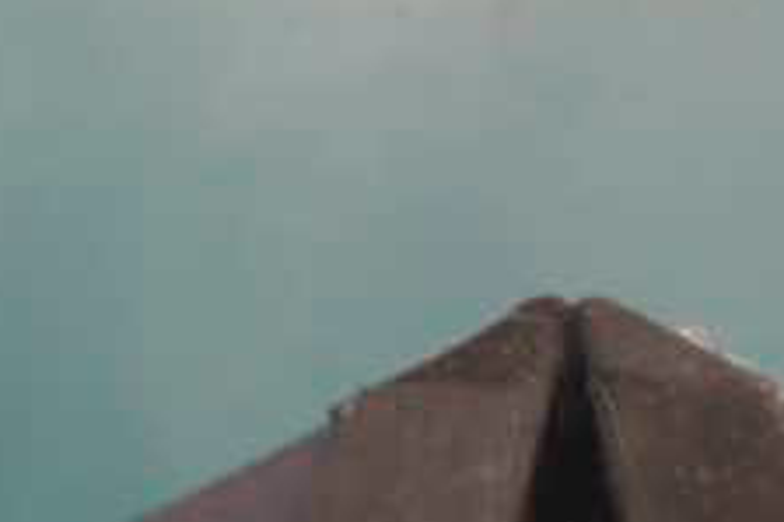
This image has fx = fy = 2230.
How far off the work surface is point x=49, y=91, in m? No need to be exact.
0.00
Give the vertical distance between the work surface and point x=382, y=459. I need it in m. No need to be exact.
0.15
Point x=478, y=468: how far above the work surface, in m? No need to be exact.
0.15
